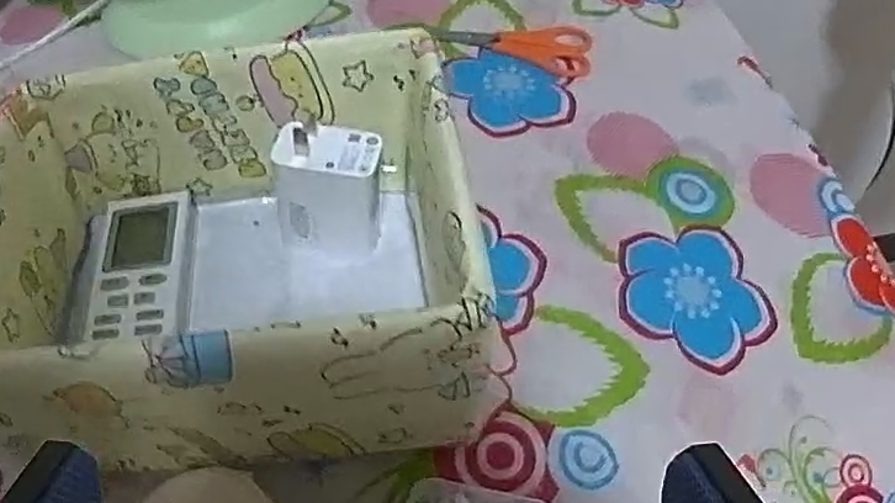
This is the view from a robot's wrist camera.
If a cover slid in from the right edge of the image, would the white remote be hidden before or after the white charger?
After
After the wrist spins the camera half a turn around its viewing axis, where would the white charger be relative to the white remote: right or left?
Left
